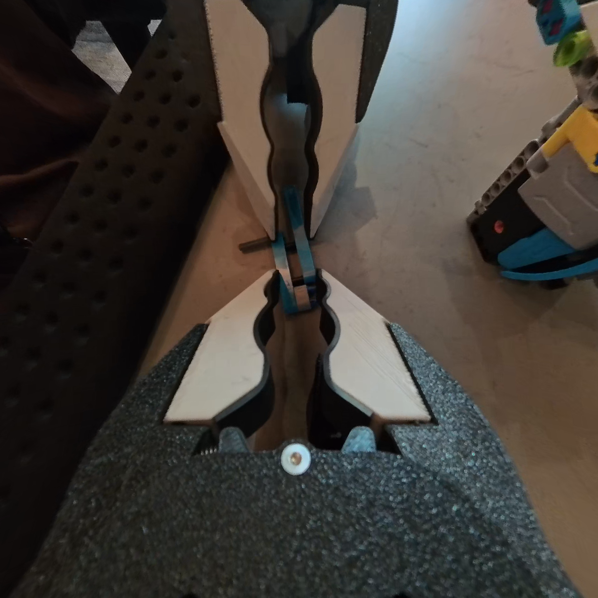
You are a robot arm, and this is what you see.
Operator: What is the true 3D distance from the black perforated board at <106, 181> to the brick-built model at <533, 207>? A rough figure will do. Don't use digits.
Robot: Ten inches.
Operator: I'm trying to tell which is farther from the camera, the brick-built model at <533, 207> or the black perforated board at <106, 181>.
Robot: The black perforated board.
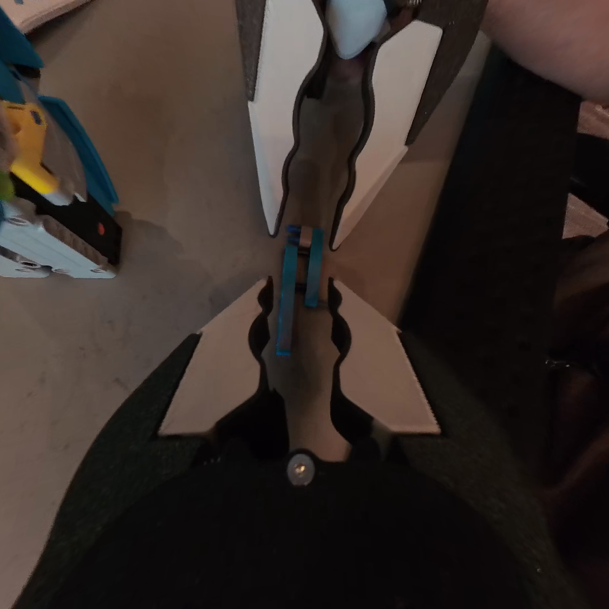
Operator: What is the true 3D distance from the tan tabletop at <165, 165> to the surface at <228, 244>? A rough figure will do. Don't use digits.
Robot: Three inches.
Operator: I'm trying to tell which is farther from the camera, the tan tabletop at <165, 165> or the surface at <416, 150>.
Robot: The surface at <416, 150>.
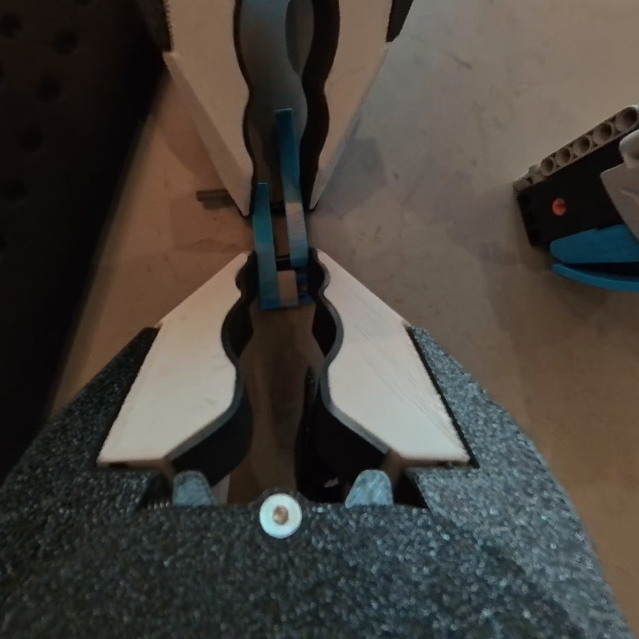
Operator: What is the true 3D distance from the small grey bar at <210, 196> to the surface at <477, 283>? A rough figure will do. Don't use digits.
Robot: Five inches.
